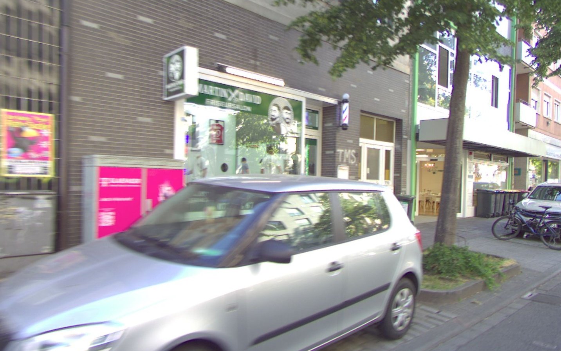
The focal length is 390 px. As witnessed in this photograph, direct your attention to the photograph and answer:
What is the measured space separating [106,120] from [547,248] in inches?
381

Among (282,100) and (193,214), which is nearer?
(193,214)

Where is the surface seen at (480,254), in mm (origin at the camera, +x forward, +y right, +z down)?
(7649, 3784, 1449)

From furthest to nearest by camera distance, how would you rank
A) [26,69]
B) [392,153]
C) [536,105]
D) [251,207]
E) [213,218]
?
1. [536,105]
2. [392,153]
3. [26,69]
4. [213,218]
5. [251,207]

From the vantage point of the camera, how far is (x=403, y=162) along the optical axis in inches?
474

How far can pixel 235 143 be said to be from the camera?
13731 mm

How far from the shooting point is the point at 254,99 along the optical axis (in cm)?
774

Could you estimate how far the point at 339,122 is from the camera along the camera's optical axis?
9.76 meters

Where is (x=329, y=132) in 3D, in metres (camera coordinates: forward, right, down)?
(9.87, 1.21, -1.02)

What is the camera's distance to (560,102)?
26.1 m

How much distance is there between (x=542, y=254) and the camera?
872 centimetres

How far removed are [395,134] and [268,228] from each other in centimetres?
877

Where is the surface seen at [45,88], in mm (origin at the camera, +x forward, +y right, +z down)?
(5100, -3210, -1143)

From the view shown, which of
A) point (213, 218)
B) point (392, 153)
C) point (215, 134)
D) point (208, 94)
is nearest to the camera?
point (213, 218)

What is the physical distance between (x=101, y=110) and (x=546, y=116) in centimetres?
2524

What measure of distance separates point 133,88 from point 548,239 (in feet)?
32.2

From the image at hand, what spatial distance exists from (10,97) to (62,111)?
2.07 ft

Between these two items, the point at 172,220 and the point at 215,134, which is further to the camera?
the point at 215,134

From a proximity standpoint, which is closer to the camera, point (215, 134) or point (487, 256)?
point (487, 256)

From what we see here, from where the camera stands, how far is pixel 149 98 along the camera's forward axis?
6.22 meters

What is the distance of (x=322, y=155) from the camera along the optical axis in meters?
10.0

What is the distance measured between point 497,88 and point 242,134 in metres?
12.0

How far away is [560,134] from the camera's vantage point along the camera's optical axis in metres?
25.5
